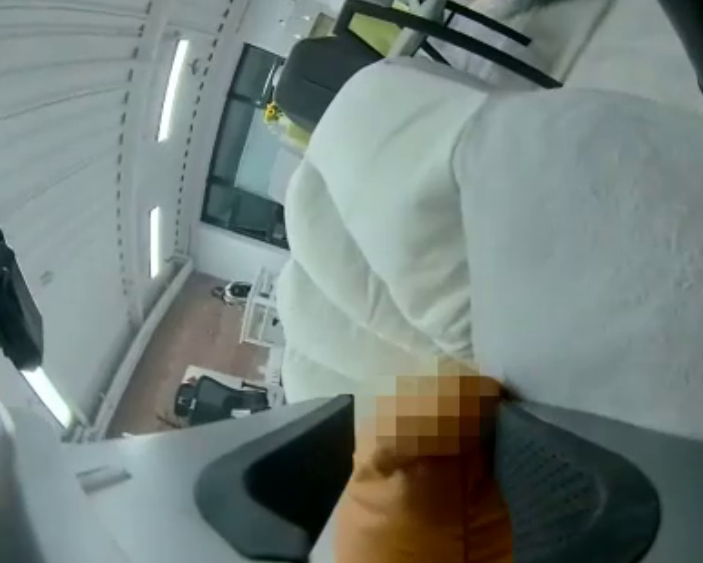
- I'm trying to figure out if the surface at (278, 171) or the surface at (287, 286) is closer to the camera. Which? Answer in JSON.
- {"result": "surface at (287, 286)"}
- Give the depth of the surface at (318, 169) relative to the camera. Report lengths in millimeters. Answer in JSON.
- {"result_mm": 311}
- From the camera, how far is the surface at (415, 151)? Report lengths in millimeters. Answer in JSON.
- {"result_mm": 145}
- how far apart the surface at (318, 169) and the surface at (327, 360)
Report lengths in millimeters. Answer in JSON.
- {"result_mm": 406}
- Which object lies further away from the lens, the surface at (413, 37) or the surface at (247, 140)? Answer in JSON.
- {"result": "surface at (247, 140)"}
